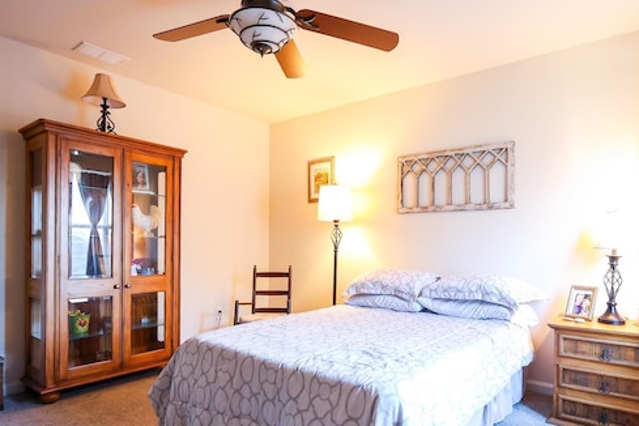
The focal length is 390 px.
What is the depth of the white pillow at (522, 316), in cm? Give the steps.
Opposite edges: (509, 320), (539, 320)
Real size ~ 20.1 cm
Apparent size = 539 - 509 = 30 px
Distance from the camera = focal length * real size / apparent size = 390 * 20.1 / 30 = 261.3 cm
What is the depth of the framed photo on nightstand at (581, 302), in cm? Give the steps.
Opposite edges: (583, 285), (578, 318)
Real size ~ 23.1 cm
Apparent size = sqrt((583 - 578)**2 + (318 - 285)**2) = 33 px
Distance from the camera = focal length * real size / apparent size = 390 * 23.1 / 33 = 273.0 cm
